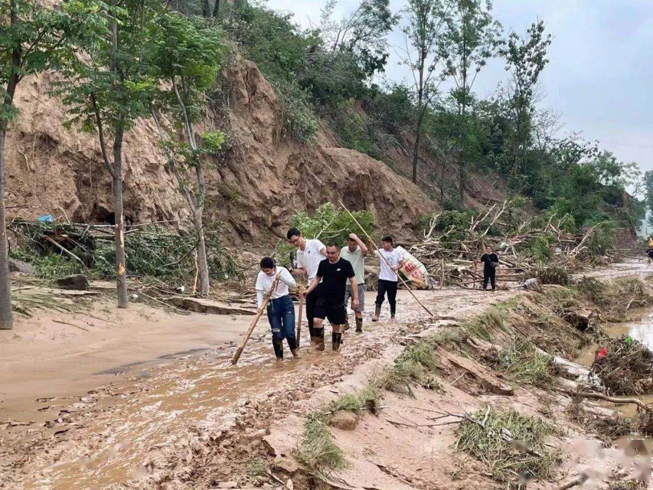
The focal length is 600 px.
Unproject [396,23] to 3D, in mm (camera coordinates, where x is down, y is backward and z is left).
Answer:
(-13235, -35938, -4182)

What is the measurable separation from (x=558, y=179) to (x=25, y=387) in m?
45.3

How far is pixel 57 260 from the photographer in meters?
12.5

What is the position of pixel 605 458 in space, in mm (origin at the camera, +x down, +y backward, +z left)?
(2237, -6281, -2921)

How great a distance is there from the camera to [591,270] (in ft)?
86.3

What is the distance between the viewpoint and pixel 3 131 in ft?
28.2

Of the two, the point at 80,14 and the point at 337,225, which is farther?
the point at 337,225

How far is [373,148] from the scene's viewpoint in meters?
34.7

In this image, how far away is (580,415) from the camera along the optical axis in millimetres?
7754

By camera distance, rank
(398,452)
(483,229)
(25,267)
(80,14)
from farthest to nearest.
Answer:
(483,229)
(25,267)
(80,14)
(398,452)

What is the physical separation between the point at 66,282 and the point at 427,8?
3075 cm

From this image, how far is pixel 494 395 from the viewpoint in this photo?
8.05 metres

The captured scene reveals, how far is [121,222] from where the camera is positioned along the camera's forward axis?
11.5m

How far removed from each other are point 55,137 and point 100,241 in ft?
10.3

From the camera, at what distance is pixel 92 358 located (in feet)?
25.9

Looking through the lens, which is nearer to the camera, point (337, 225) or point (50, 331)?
point (50, 331)

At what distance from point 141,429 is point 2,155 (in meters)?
5.56

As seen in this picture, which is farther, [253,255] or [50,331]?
[253,255]

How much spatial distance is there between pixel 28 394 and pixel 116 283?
568 centimetres

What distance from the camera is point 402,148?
38.9 m

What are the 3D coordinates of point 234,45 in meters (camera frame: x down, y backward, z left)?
(-7.99, -23.98, 3.69)

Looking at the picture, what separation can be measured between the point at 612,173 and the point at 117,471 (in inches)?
1942

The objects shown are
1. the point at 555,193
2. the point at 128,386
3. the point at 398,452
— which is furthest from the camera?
the point at 555,193
